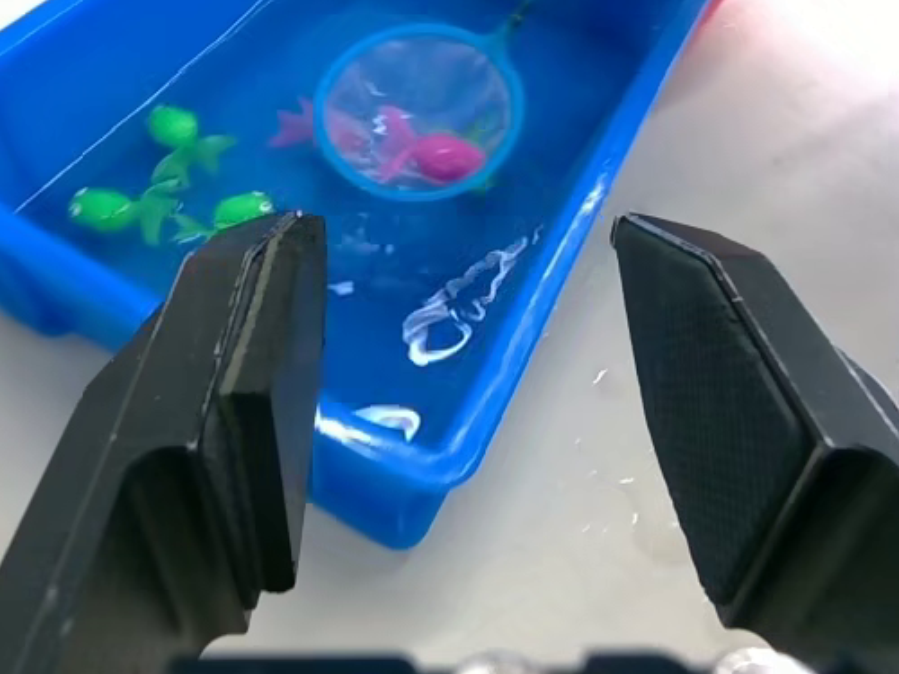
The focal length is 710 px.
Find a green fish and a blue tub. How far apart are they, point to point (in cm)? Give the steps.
Green fish: pixel (173, 128), depth ≈ 25.2 cm
Blue tub: pixel (414, 265), depth ≈ 24.7 cm
Offset in the image plane ≈ 9.9 cm
Depth offset = 25.2 - 24.7 = 0.5 cm
Distance = √(offset in the image plane² + depth offset²) = √(9.9² + 0.5²) = 9.9 cm
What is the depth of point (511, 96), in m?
0.272
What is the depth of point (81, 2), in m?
0.213
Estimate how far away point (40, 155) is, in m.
0.234
